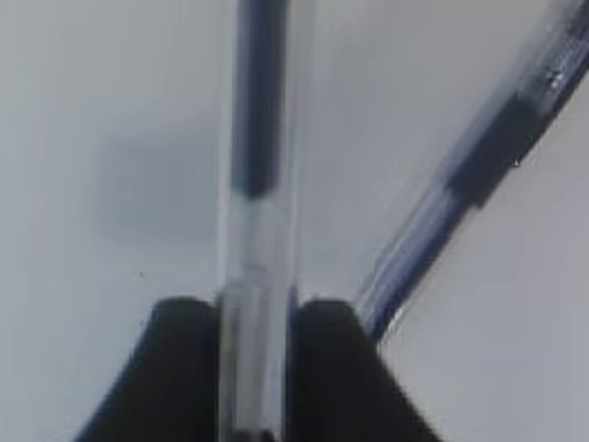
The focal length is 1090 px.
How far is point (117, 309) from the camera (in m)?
0.255
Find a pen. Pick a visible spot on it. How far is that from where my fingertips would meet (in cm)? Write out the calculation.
Where the fingertips would meet: pixel (253, 382), depth ≈ 12.0 cm
Pen: pixel (507, 130), depth ≈ 28.1 cm
Forward = object depth - fingertip depth = 28.1 - 12.0 = 16.1 cm
Right of the fingertips ≈ 6.8 cm
Down from the fingertips ≈ -2.2 cm
Total distance = sqrt(forward^2 + right^2 + down^2) = sqrt(16.1^2 + 6.8^2 + (-2.2)^2) = 17.6 cm
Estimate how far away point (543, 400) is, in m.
0.279
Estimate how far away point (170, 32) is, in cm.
26.9
